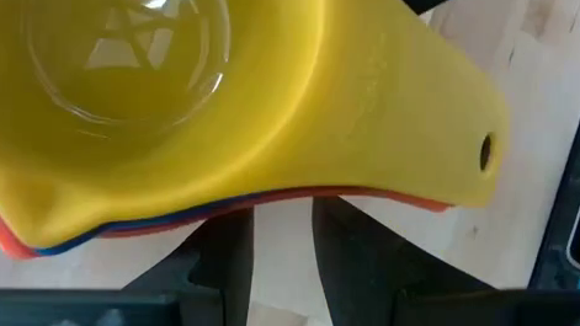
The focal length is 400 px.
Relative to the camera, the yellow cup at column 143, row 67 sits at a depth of 10.4 cm.
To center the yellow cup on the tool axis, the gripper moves 3.8 cm left and 3.8 cm up.
